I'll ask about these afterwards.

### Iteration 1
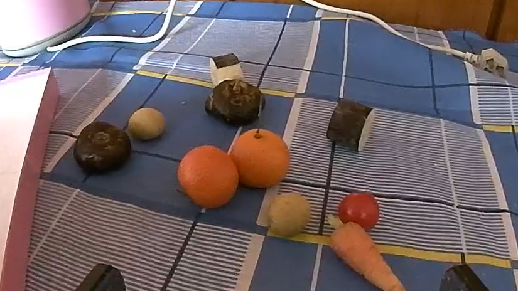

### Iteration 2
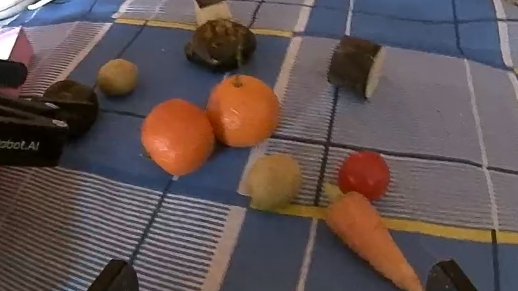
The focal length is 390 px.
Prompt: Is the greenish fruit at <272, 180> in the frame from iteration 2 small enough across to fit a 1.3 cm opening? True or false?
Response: false

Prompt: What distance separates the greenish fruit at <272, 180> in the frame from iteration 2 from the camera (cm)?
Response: Roughly 18.0 cm from the viewpoint.

